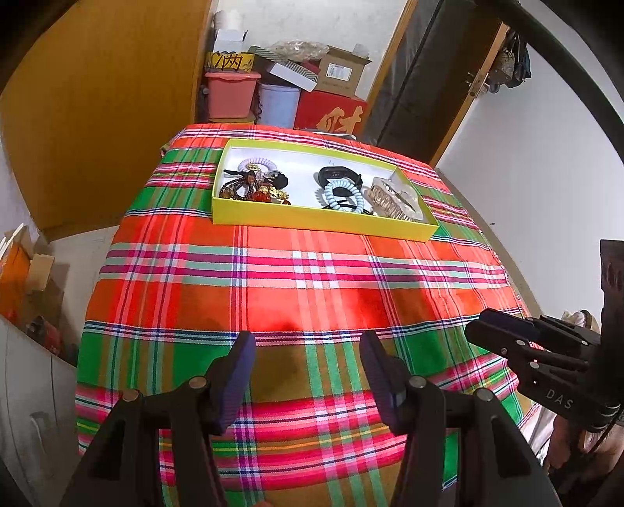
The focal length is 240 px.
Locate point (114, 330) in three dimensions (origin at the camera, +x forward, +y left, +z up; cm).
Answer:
(14.1, 15.6, -4.6)

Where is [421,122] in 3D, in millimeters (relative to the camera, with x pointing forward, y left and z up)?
(1659, -994, 1330)

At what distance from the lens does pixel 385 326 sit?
21.1 centimetres

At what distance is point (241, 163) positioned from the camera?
0.981ft

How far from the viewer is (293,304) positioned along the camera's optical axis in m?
0.20

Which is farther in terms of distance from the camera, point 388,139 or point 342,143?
point 388,139

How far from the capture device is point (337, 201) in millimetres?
307

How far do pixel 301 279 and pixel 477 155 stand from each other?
2066 millimetres

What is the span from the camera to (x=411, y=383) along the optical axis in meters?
0.07

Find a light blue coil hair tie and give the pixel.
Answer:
[338, 195]

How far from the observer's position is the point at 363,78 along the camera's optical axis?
3.348ft

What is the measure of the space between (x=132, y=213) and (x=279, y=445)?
0.27m

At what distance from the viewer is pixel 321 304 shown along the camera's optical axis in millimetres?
209

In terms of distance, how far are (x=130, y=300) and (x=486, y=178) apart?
2145 mm

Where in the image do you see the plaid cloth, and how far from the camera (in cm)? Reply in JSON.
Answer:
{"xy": [312, 280], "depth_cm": 22.1}

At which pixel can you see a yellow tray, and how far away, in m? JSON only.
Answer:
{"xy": [312, 222], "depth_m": 0.252}

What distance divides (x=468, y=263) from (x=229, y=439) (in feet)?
1.22

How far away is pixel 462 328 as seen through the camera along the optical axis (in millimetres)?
234

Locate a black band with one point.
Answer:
(338, 174)

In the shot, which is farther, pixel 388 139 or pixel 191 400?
pixel 388 139

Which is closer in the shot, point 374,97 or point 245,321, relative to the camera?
point 245,321

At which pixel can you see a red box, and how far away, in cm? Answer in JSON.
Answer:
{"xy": [332, 113], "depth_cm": 105.6}

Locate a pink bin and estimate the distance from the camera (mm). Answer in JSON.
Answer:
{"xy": [231, 93], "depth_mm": 708}
